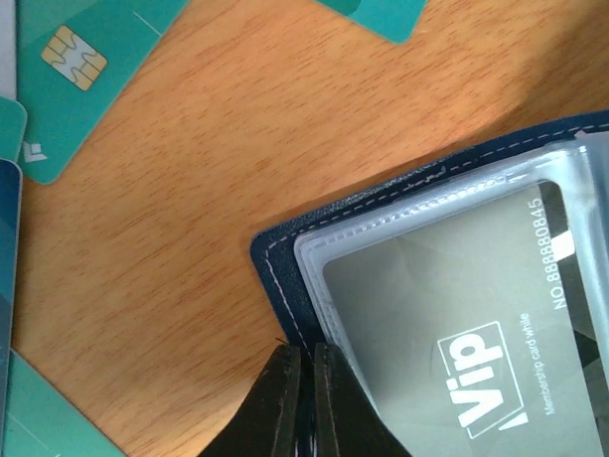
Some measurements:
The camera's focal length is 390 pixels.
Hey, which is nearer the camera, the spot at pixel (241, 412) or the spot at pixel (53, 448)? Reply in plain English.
The spot at pixel (241, 412) is in front.
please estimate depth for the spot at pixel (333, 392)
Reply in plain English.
6.8 cm, roughly.
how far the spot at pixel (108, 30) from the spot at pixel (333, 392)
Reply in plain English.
~8.4 cm
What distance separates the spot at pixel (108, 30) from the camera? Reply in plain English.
8.0 cm from the camera.
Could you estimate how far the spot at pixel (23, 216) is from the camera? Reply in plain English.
Approximately 8.6 cm.
